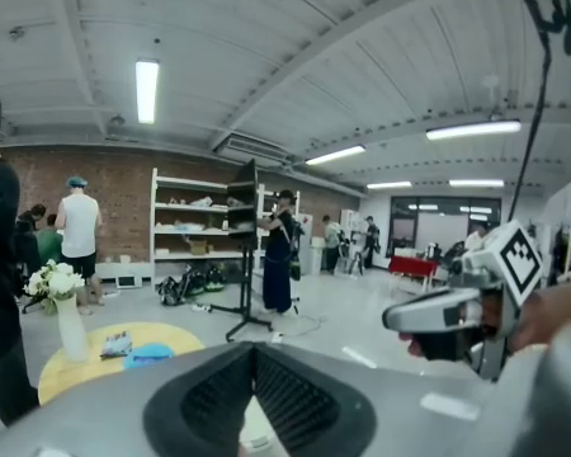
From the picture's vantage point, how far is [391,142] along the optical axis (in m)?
3.340

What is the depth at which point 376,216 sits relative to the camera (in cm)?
663.5

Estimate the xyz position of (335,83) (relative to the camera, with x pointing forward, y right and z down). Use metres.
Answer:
(1.989, 0.637, -1.689)

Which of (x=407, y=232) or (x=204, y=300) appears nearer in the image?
(x=204, y=300)

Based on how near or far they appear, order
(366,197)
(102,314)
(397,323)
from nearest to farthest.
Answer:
1. (397,323)
2. (102,314)
3. (366,197)

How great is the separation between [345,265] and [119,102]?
20.619ft

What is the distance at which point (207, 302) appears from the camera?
2481mm

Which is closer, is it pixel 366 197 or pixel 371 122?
pixel 371 122

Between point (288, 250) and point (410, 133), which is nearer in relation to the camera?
point (288, 250)

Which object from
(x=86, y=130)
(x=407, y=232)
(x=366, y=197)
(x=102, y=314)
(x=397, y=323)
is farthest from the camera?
(x=366, y=197)

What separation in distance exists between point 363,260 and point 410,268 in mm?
2046

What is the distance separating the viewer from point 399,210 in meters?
6.066

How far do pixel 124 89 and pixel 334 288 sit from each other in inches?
188.88

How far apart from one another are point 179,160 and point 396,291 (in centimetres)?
529.2

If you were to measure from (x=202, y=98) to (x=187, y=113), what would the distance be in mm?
489

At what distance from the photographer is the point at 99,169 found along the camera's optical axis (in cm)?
231.8

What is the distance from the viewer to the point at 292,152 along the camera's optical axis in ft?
14.185

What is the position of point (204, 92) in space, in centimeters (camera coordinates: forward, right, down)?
(207.4, -95.9, -180.3)

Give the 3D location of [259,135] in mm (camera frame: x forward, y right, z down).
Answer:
(3469, -447, -1783)

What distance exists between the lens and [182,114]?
252.0 centimetres

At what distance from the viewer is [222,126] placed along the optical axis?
2.972m

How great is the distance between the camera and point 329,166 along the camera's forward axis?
5159 mm

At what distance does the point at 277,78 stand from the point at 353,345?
2999 mm
